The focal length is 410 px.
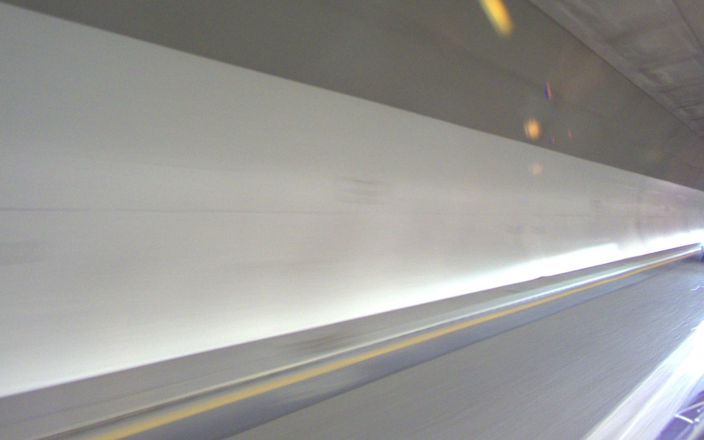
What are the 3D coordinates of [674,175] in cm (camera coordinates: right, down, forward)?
(1471, -193, 1850)

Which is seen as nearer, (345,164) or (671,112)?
(345,164)

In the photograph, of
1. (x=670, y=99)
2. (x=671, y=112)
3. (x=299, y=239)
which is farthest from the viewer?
(x=671, y=112)

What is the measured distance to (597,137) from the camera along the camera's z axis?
37.4ft

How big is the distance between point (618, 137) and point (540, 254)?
18.5ft

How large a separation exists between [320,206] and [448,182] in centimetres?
293

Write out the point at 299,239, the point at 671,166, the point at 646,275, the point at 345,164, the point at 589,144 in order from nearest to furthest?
the point at 299,239, the point at 345,164, the point at 646,275, the point at 589,144, the point at 671,166

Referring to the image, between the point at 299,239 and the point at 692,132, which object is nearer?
the point at 299,239

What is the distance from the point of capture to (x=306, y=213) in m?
5.38

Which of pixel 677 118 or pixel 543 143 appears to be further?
pixel 677 118

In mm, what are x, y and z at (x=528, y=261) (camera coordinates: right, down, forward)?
(3897, 890, 9042)

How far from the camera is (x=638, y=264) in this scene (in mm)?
11796

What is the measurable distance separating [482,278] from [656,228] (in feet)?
45.7

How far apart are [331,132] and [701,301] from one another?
704 centimetres

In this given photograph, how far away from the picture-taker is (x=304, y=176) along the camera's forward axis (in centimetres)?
539

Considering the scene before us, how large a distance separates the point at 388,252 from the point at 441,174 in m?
1.89

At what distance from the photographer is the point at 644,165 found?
15093 mm

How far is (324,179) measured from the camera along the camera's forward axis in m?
5.61

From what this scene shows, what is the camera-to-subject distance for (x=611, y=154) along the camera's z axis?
12539 mm

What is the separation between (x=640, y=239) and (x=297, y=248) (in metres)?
15.1

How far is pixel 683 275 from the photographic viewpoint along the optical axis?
10313 millimetres

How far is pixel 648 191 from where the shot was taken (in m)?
16.2

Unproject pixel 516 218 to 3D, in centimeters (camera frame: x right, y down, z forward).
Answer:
(363, -3, 905)
